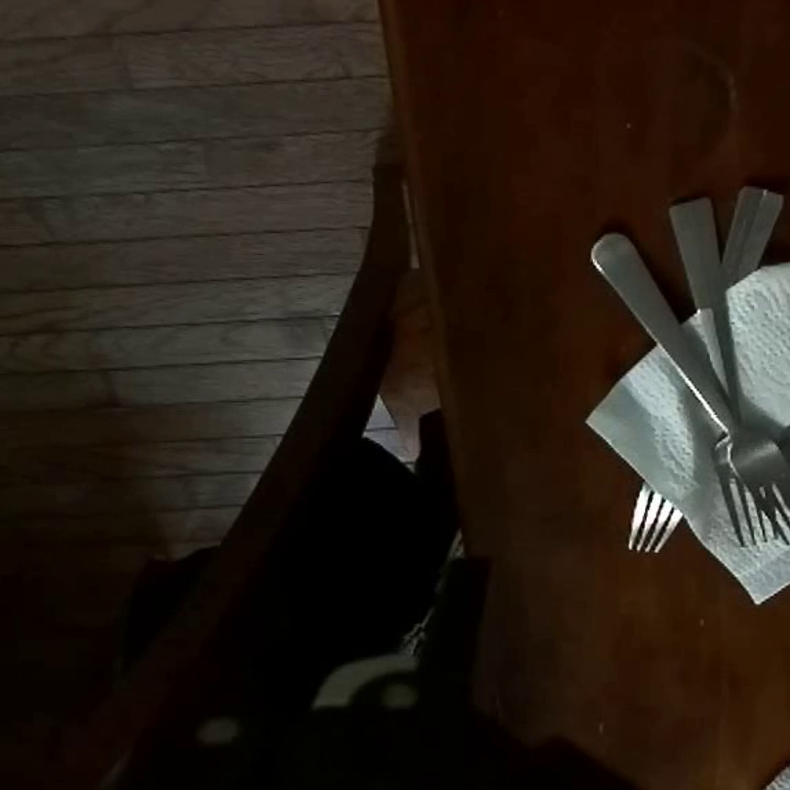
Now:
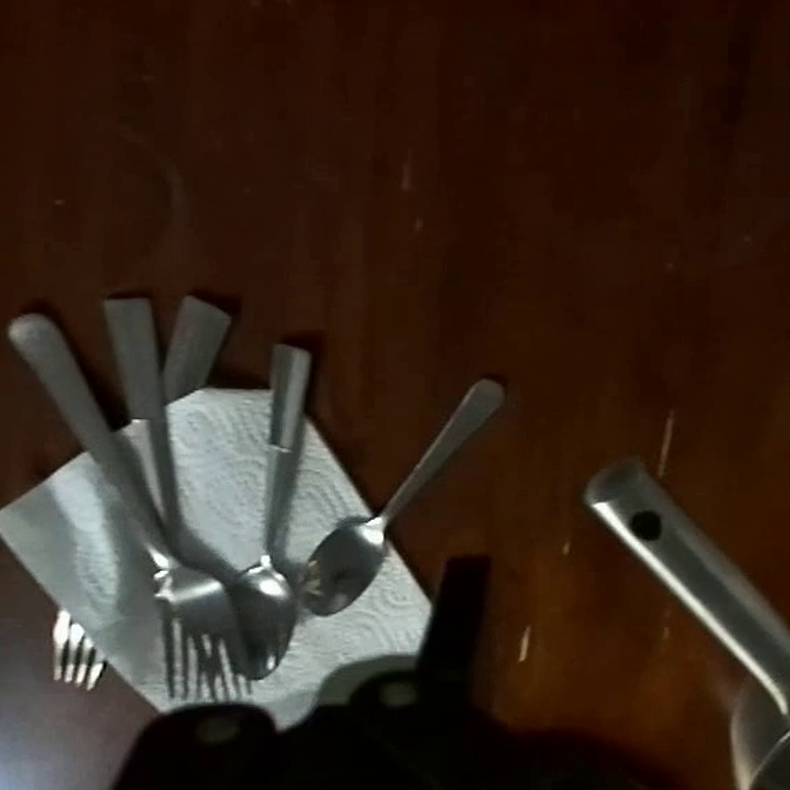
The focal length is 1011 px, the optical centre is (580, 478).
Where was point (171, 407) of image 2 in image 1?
[731, 291]
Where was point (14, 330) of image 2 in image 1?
[594, 252]
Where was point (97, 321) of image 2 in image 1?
[664, 228]
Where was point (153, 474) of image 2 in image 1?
[716, 355]
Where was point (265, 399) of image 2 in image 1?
out of view
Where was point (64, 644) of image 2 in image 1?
[641, 517]
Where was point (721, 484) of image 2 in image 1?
out of view
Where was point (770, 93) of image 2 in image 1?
out of view
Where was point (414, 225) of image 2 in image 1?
out of view
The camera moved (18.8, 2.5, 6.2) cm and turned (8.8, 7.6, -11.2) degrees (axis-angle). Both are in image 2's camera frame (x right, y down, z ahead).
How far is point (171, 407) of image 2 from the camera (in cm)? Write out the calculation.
Same point in image 1: (731, 291)
Lens distortion: small
Without the rotation = (731, 291) rotated by (-8.8, -7.6, 11.2) degrees = (613, 468)
Shift in x = 613 - 171 = 442 px
Pixels from centre = 613 - 580 = 33 px
Depth = (focal length * move right - pixels from centre * move ahead) / shift = (1011 * 18.8 - 33 * 6.2) / 442 = (19006.8 - 204.6) / 442 = 18802.2 / 442 = 42.5 cm
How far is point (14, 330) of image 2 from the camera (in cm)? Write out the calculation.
Same point in image 1: (594, 252)
Lens distortion: small
Without the rotation = (594, 252) rotated by (-8.8, -7.6, 11.2) degrees = (489, 403)
Shift in x = 489 - 14 = 475 px
Pixels from centre = 489 - 580 = -91 px
Depth = (focal length * move right - pixels from centre * move ahead) / shift = (1011 * 18.8 - (-91) * 6.2) / 475 = (19006.8 - (-564.2)) / 475 = 19571 / 475 = 41.2 cm
